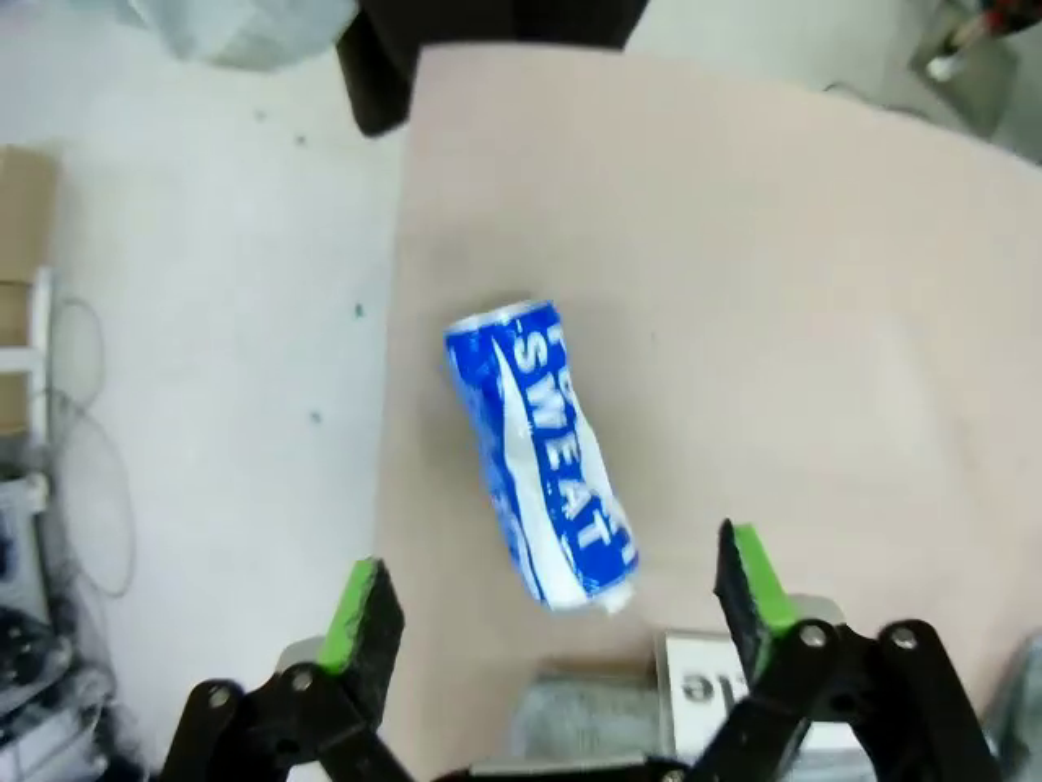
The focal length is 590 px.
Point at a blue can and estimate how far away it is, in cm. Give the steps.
Location: (559, 512)
Endpoints: (492, 311), (590, 603)
Size in the image = sqrt((590 - 492)^2 + (603 - 311)^2) = 308 px
Actual size ≈ 12.9 cm
Distance from the camera = focal length * actual size / size in the image = 590 * 12.9 / 308 = 24.7 cm
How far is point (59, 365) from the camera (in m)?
1.216
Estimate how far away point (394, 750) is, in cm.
30.7
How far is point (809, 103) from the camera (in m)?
0.265
